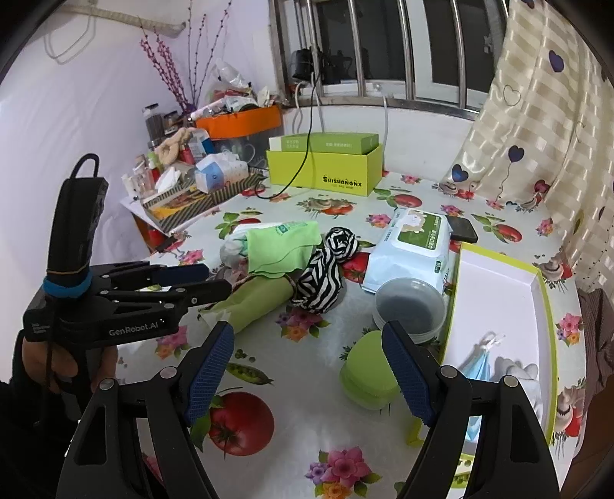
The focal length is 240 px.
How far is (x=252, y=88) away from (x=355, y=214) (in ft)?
2.171

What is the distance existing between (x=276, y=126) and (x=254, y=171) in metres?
0.187

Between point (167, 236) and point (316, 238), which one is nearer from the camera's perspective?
point (316, 238)

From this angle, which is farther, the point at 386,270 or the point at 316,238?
the point at 316,238

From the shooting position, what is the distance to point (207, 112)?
61.9cm

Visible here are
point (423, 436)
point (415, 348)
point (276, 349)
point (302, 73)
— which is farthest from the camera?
point (302, 73)

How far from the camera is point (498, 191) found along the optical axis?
42.7 cm

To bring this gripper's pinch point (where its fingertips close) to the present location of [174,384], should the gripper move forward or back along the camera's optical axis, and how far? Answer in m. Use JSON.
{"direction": "back", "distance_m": 0.064}

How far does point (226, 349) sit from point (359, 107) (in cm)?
67.2

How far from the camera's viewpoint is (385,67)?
1.682 feet

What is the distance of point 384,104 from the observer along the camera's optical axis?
0.496m

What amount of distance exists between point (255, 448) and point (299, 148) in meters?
0.556

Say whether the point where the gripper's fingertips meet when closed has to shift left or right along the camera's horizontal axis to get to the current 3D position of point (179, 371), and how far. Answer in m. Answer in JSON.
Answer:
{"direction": "left", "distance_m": 0.048}

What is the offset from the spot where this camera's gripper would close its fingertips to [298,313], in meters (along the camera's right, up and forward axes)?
(-0.011, -0.025, 0.148)

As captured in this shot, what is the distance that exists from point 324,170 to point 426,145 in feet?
0.931

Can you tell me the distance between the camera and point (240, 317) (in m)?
0.241

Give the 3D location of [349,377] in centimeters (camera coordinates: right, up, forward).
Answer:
(3.3, -8.7, 16.1)

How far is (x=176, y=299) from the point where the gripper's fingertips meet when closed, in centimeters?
9.5

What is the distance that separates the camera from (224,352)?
98mm

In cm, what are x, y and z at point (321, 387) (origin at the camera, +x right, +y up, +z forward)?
(1.5, -12.1, 20.3)

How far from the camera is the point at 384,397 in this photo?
15.0cm

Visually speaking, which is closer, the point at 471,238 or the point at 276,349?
the point at 276,349

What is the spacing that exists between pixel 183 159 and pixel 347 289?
819 mm

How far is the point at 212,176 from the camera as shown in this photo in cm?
57.8

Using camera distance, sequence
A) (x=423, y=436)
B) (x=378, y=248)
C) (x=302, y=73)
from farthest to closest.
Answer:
(x=302, y=73), (x=378, y=248), (x=423, y=436)

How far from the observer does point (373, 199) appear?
1.612 ft

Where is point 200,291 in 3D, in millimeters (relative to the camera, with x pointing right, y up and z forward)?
(-82, -23, 171)
